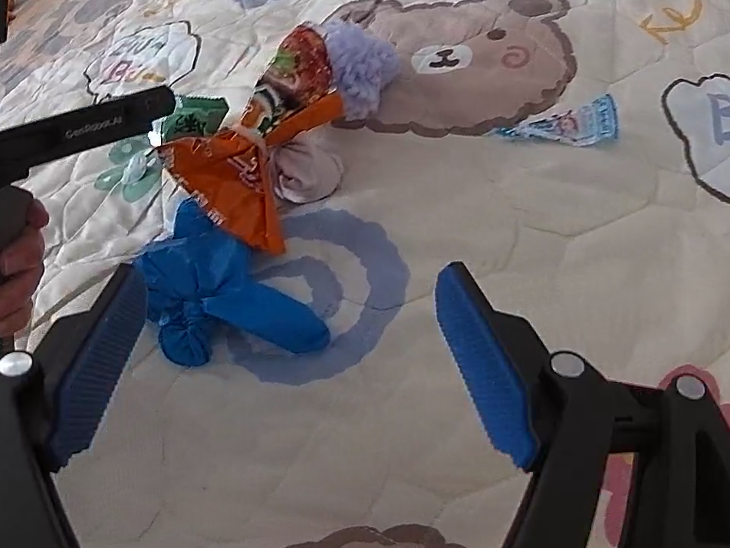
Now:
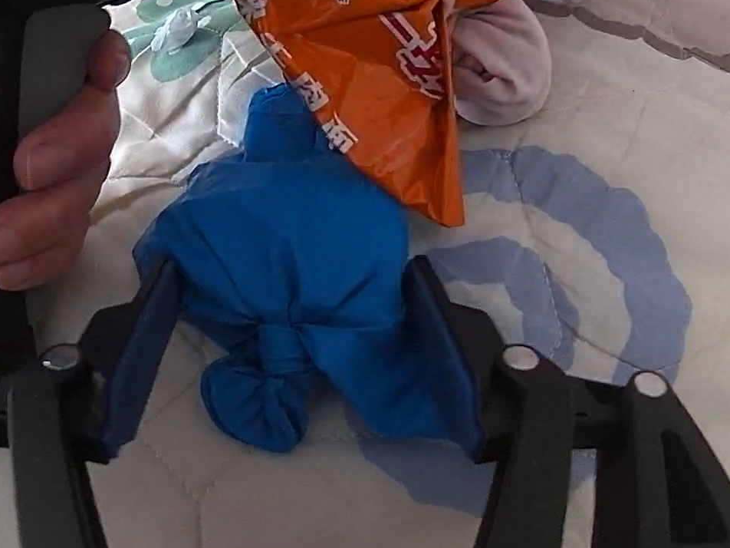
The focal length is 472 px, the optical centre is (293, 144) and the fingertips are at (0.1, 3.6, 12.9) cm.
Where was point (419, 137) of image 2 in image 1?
[256, 213]
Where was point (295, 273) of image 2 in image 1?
[196, 276]
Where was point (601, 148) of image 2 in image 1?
[366, 202]
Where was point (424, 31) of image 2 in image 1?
[250, 162]
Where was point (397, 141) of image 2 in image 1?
[245, 216]
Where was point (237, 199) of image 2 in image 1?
[171, 250]
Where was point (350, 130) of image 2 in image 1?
[221, 214]
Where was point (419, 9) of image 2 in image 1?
[246, 152]
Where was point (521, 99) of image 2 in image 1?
[307, 187]
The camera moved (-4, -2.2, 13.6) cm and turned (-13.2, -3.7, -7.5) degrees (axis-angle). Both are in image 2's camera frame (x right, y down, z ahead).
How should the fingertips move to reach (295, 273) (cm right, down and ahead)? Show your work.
In image 1: (196, 276)
Lens distortion: too large to triangulate
Estimated depth ≈ 10.2 cm
Right of the camera = (x − centre x) × depth / focal length = (295 − 293) × 10.2 / 472 = 0.0 cm
Down from the camera = (y − centre y) × depth / focal length = (273 − 144) × 10.2 / 472 = 2.8 cm
From the fingertips = (right, down, depth) − fingertips = (0.0, 2.8, 10.2) − (0.1, 3.6, 12.9) = (-0.1, -0.8, -2.7) cm
Is that point where the fingertips would close? maybe
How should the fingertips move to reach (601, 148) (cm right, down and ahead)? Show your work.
In image 1: (366, 202)
Lens distortion: too large to triangulate
Estimated depth ≈ 12.6 cm
Right of the camera ≈ 9.7 cm
Down from the camera ≈ 0.1 cm
From the fingertips = (right, down, depth) − fingertips = (9.7, 0.1, 12.6) − (0.1, 3.6, 12.9) = (9.6, -3.5, -0.3) cm
Is that point where the fingertips would close? no
